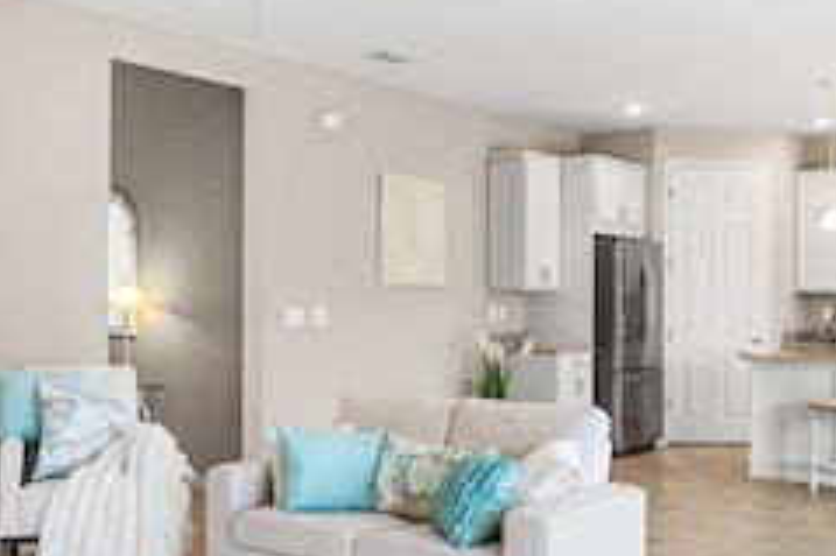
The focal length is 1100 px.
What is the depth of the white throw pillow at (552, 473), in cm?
367.8
